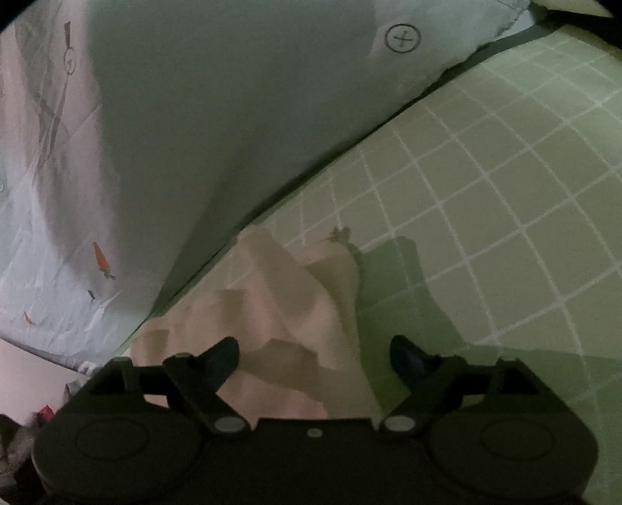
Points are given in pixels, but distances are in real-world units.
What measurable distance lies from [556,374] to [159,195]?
37.3 centimetres

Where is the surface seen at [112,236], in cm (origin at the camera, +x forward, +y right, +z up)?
(31.1, -26.8, 4.4)

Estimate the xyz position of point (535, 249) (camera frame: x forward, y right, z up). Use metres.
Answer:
(0.129, 0.123, 0.011)

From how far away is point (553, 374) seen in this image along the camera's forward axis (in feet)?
0.32

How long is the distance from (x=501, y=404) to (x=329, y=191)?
0.25m

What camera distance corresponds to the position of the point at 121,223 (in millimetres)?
298

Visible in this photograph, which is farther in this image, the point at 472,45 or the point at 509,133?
the point at 472,45

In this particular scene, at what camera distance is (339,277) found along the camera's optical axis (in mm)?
190

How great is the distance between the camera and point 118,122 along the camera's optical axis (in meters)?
0.20

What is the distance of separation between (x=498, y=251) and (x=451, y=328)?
0.05 metres

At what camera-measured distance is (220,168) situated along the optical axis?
28.8cm

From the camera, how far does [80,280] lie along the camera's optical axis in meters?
0.38

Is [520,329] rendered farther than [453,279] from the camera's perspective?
No

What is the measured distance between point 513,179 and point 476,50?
17.5 cm

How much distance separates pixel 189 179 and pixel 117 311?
1.125 feet

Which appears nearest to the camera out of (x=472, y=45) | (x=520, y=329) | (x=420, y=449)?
(x=420, y=449)

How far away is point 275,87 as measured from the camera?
22.5cm

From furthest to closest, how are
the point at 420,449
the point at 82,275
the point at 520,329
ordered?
1. the point at 82,275
2. the point at 520,329
3. the point at 420,449

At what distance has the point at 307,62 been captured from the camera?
0.681 feet

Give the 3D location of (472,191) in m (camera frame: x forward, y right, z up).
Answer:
(0.172, 0.106, 0.053)

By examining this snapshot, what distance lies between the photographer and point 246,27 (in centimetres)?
16.9

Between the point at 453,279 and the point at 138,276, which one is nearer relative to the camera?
the point at 453,279

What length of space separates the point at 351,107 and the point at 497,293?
0.21m
